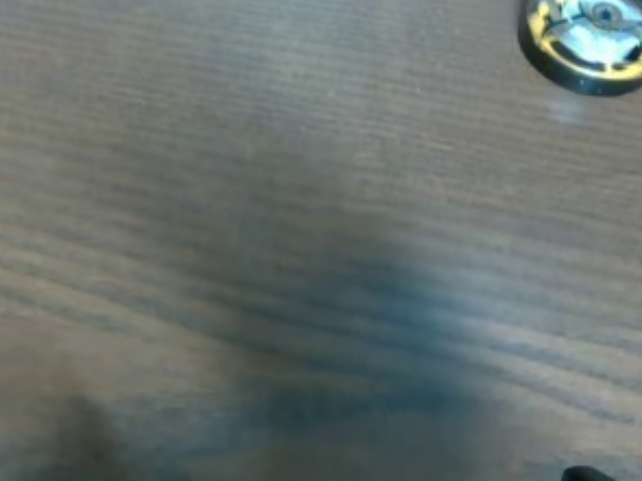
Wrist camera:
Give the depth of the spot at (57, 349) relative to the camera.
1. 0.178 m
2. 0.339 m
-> 1
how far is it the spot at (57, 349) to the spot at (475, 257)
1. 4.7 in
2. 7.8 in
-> 1
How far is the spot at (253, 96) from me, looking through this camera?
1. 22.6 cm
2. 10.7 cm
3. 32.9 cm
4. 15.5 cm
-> 1
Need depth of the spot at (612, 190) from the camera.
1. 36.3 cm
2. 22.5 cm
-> 2
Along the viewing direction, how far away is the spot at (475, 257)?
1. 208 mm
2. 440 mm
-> 1
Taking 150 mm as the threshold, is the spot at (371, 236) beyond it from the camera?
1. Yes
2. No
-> 1
